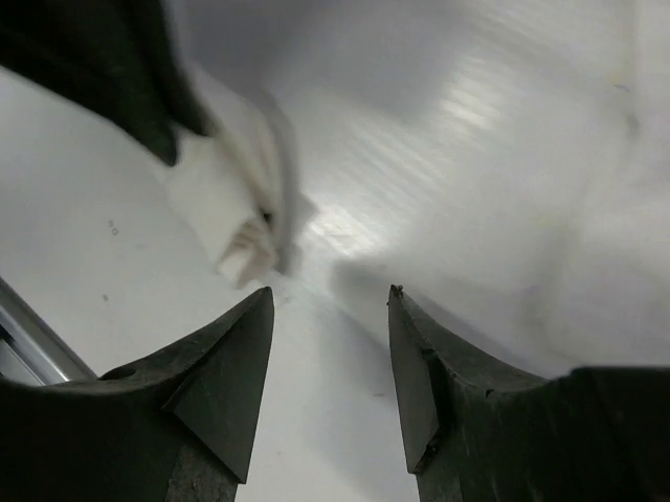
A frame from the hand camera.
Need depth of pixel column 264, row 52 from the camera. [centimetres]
18.1 centimetres.
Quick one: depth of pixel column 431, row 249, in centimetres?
16.3 centimetres.
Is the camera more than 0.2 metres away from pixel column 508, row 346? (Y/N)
N.
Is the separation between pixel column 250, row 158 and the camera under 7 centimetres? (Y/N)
N.
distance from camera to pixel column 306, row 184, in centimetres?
17.9 centimetres.
